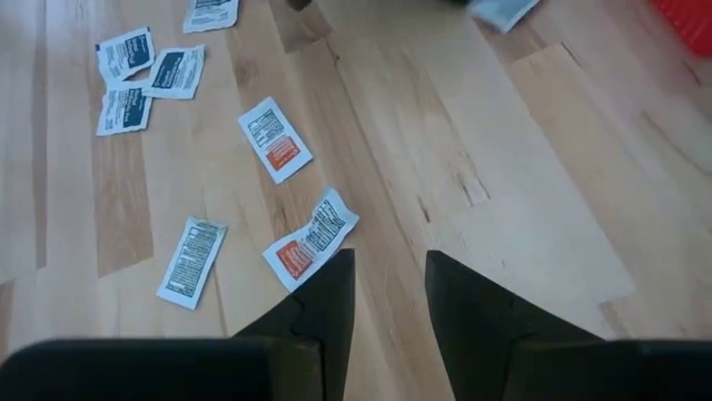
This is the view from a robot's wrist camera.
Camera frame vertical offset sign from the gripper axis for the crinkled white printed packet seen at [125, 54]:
Up
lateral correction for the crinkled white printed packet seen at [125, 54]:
Left by 21.7 centimeters
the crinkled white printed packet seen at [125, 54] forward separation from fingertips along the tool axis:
24.7 centimeters
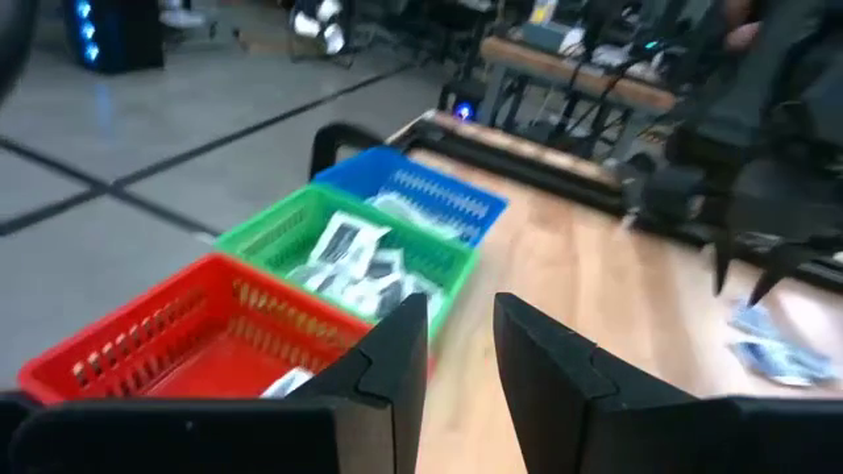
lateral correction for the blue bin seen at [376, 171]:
Left by 6.2 centimeters
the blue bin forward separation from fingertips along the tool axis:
35.0 centimeters
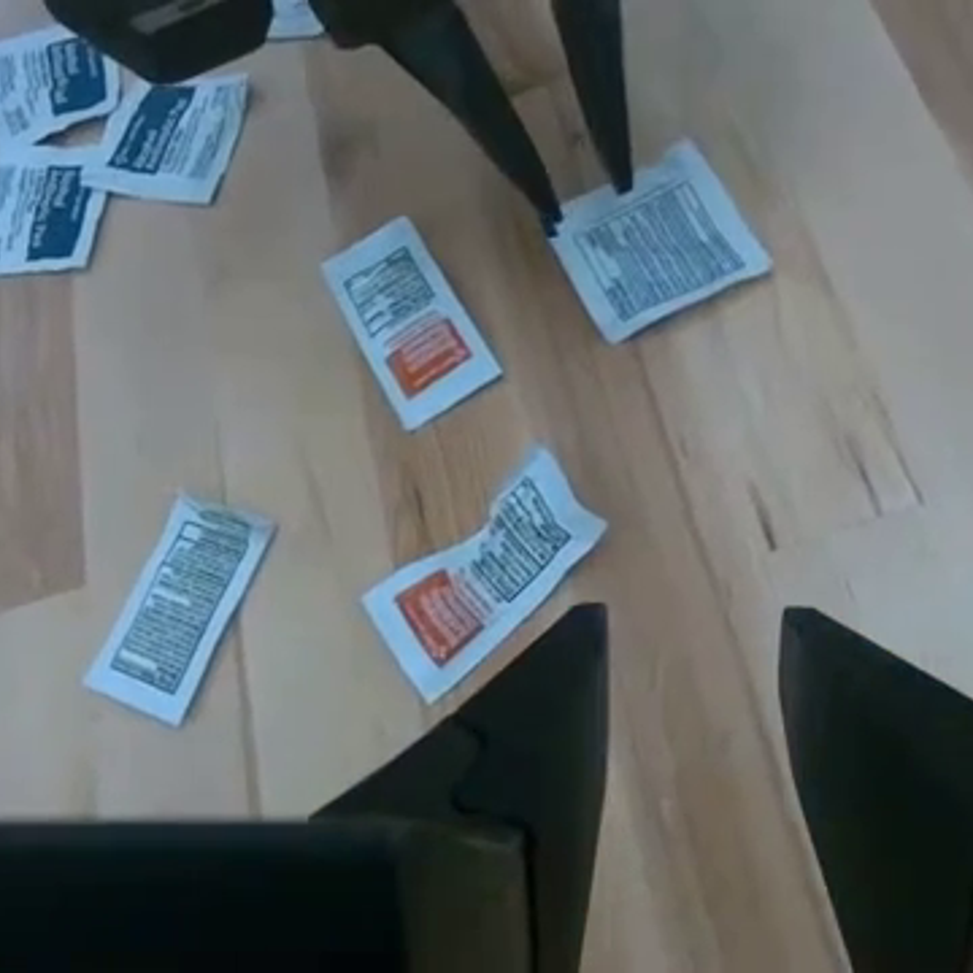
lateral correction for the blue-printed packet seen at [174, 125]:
Left by 15.7 centimeters
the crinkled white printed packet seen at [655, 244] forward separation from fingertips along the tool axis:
15.7 centimeters
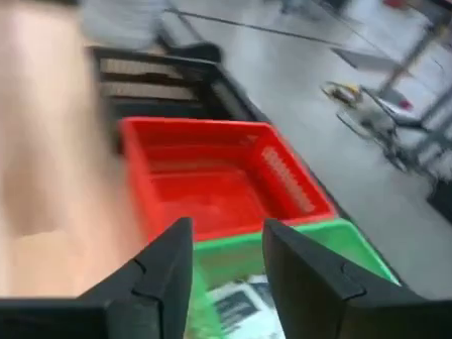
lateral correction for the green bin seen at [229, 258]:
Right by 1.1 centimeters
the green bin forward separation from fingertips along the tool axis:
8.6 centimeters
